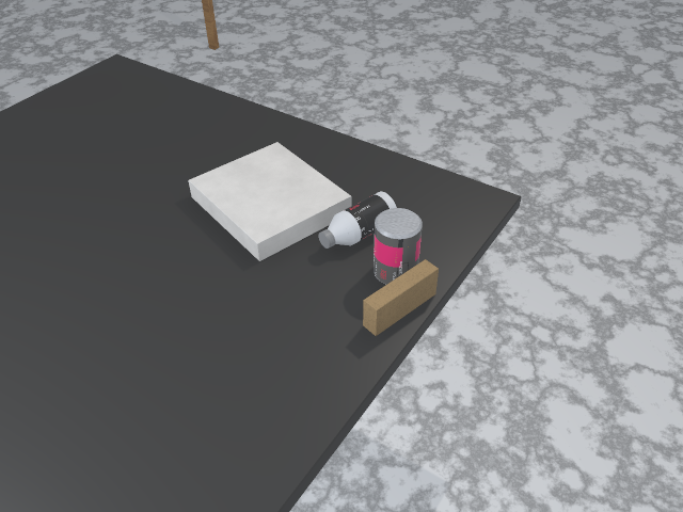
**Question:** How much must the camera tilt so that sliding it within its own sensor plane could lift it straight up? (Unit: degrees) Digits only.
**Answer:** 43

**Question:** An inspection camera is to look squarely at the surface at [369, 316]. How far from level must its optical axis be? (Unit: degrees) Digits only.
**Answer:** 0

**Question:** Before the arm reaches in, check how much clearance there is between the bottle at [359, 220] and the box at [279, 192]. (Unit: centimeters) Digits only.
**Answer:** 2.4

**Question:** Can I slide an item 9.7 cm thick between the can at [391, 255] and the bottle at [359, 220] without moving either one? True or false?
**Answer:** False

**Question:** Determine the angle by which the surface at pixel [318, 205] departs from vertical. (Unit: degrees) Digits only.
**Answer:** 89

